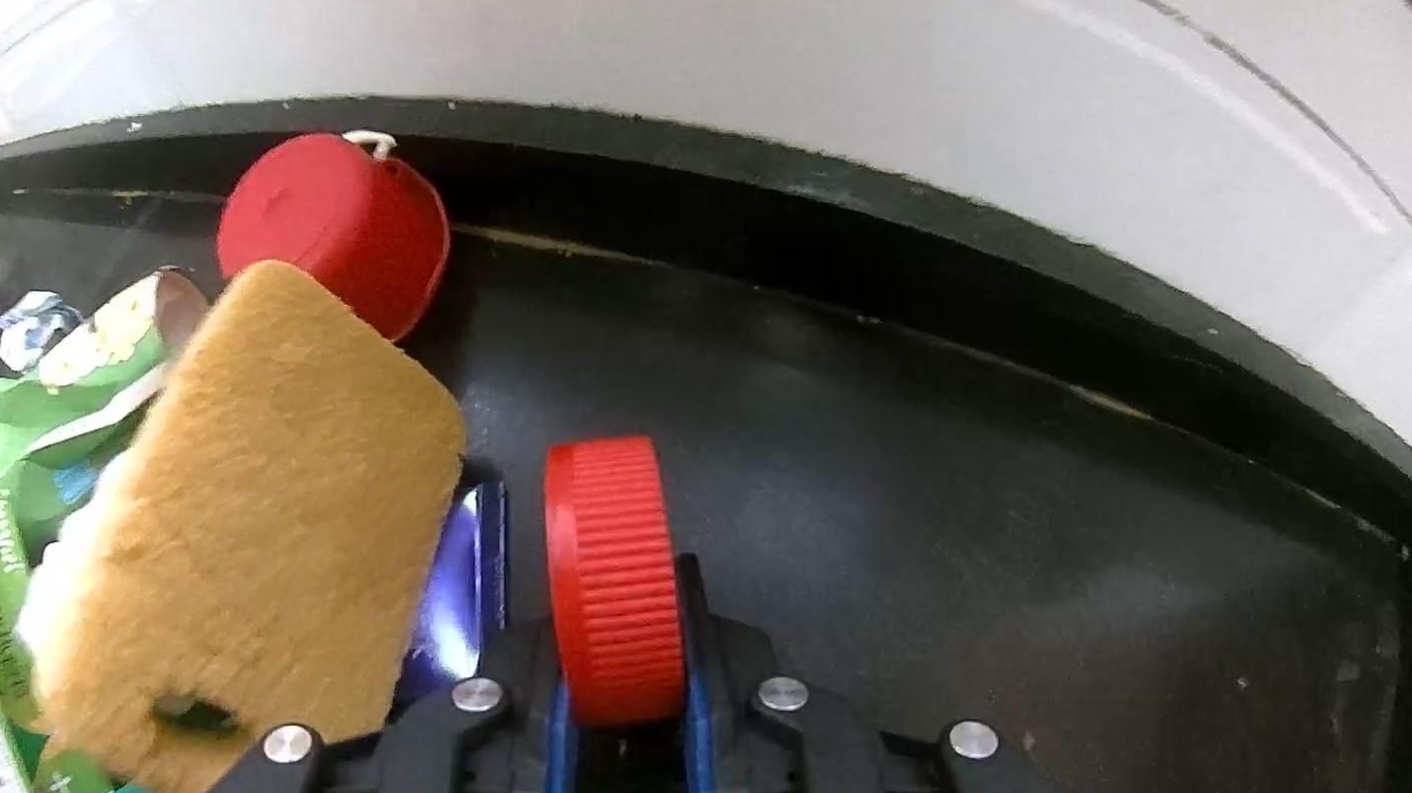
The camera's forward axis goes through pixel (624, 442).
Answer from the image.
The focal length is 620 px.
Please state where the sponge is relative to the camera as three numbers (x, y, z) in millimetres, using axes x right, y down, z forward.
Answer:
-63, 15, 93
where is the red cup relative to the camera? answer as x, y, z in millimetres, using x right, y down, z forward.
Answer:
-73, -46, 136
